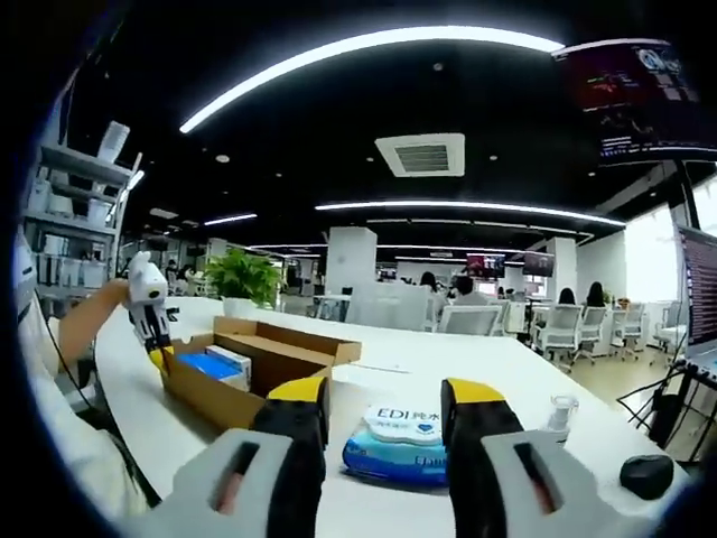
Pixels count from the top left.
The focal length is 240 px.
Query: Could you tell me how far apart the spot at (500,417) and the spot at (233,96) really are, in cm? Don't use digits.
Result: two hundred fifty-seven centimetres
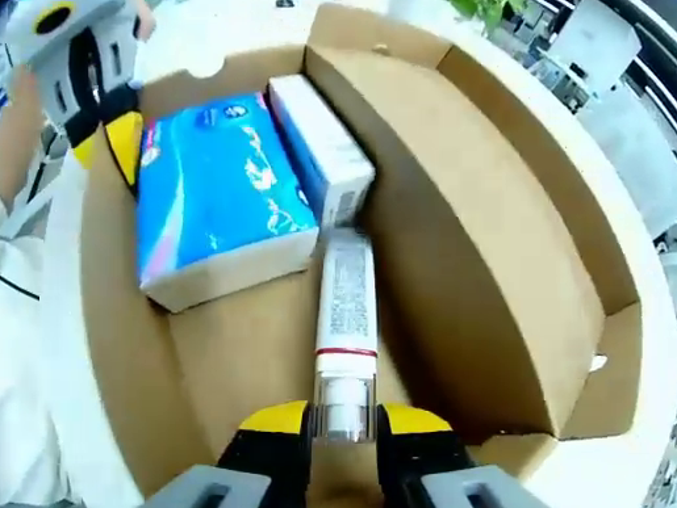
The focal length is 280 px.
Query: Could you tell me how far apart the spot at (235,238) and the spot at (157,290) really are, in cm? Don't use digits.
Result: five centimetres
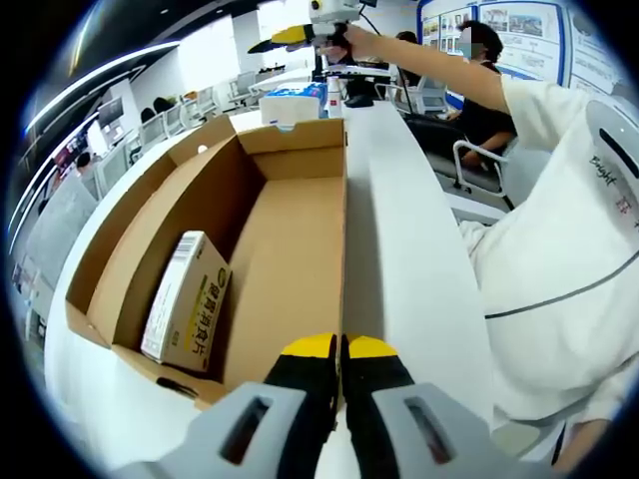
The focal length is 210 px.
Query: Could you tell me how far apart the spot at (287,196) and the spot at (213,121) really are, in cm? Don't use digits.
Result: eighteen centimetres
